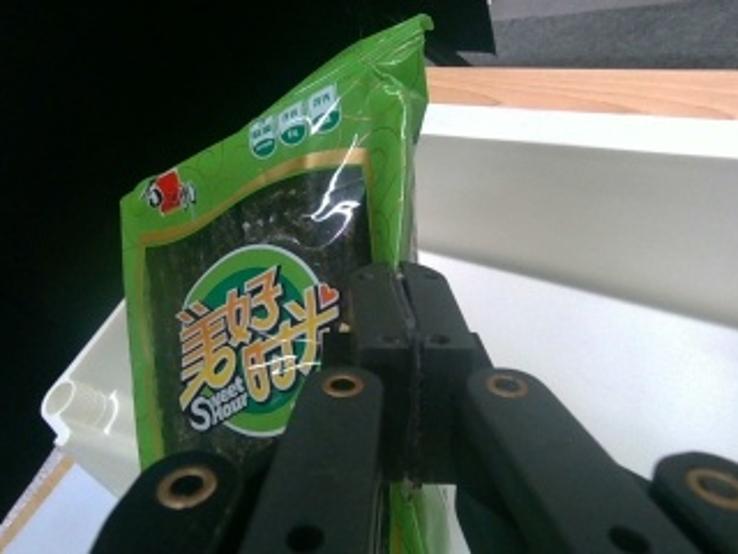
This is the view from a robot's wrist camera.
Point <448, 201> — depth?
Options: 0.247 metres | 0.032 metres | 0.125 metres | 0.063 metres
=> 0.247 metres
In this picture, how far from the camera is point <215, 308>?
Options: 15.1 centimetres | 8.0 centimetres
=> 15.1 centimetres
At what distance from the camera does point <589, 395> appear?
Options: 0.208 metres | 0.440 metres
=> 0.208 metres
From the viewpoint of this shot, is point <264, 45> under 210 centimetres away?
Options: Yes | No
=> Yes
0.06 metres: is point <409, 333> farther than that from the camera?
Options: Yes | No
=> Yes
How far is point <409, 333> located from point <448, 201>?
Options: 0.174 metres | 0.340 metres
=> 0.174 metres
